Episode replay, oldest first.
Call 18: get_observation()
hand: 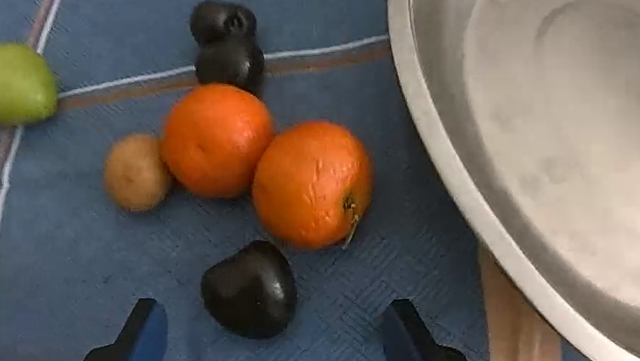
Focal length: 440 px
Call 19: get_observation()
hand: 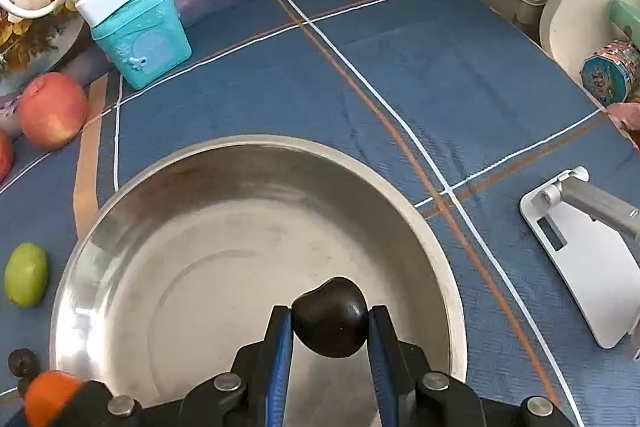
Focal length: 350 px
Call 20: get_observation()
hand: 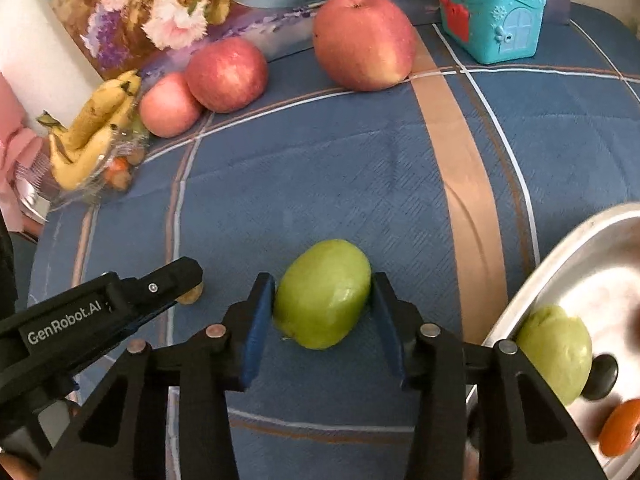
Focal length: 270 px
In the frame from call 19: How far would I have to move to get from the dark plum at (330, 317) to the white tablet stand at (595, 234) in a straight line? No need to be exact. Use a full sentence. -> The white tablet stand at (595, 234) lies at a distance from the dark plum at (330, 317) of about 181 mm.
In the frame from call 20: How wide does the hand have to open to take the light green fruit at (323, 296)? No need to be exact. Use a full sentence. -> The light green fruit at (323, 296) is approximately 36 mm in width.
